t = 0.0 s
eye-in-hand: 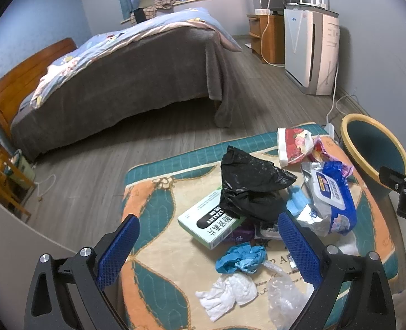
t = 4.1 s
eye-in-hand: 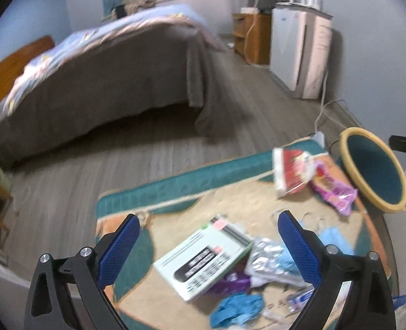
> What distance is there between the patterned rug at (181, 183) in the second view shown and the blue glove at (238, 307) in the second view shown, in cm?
22.5 cm.
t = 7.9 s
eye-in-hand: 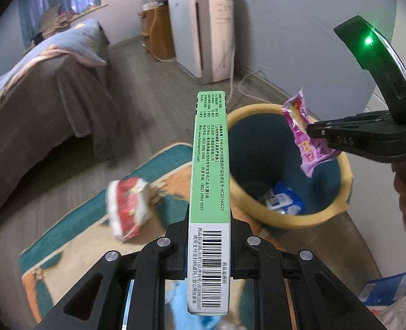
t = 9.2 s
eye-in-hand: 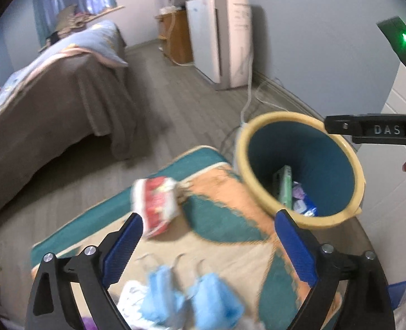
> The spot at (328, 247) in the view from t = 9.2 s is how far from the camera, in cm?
5.9 cm.
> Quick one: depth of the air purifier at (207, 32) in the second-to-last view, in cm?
66.6 cm.
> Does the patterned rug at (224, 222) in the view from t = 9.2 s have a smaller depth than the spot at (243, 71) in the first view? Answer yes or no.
Yes.
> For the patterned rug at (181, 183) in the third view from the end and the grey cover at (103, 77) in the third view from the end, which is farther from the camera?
The grey cover.
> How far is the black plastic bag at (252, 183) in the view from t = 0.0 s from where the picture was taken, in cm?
25.2 cm.
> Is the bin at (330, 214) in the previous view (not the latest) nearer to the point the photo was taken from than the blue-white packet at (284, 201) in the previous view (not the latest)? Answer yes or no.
Yes.
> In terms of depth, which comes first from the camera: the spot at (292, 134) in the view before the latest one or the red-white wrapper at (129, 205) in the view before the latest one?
The red-white wrapper at (129, 205) in the view before the latest one.
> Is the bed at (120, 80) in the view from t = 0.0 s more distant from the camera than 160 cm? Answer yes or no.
No.
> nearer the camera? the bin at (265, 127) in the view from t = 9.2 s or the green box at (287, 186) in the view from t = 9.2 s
The bin.
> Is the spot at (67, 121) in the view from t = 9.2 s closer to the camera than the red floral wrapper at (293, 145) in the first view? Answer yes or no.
No.
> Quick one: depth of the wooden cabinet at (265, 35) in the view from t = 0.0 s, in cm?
111.4 cm.
